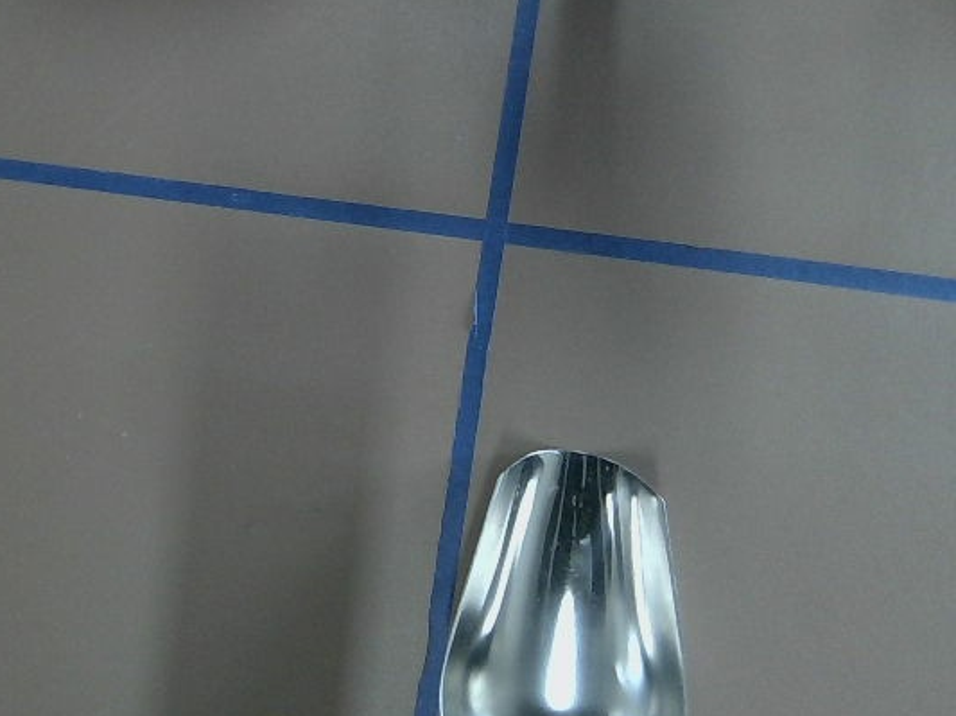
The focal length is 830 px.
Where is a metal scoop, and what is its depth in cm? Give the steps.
Pixel: (564, 675)
Opposite edges: (458, 608), (675, 608)
Span in the image = 675 - 458 = 217 px
True span ≈ 9.0 cm
Depth = focal length * true span / span in the image = 830 * 9.0 / 217 = 34.4 cm
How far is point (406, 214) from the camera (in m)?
0.385
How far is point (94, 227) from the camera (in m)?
0.398
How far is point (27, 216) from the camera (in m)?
0.401
